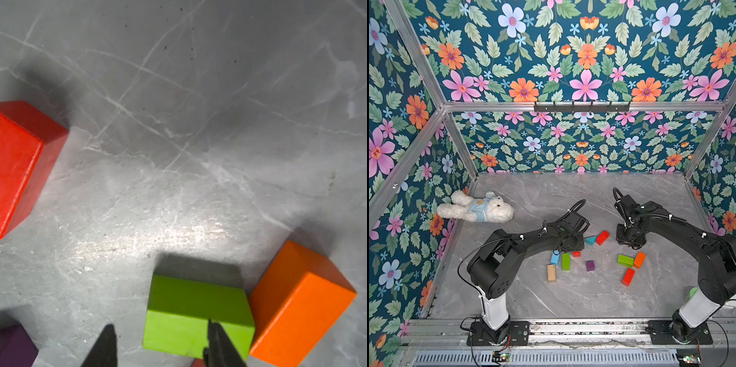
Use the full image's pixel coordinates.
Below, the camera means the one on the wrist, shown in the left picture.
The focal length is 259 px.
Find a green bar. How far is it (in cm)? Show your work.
Location: (194, 302)
Edge pixels: (147, 311), (255, 328)
Apparent span = √((255 - 147)² + (328 - 311)²) = 109 px
True span ≈ 6.0 cm
Distance = focal length × true span / apparent span = 259 × 6.0 / 109 = 14.3 cm
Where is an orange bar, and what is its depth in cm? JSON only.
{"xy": [298, 305], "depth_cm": 13.6}
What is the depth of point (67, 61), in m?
0.13
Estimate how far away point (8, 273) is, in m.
0.18
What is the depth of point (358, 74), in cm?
12.5
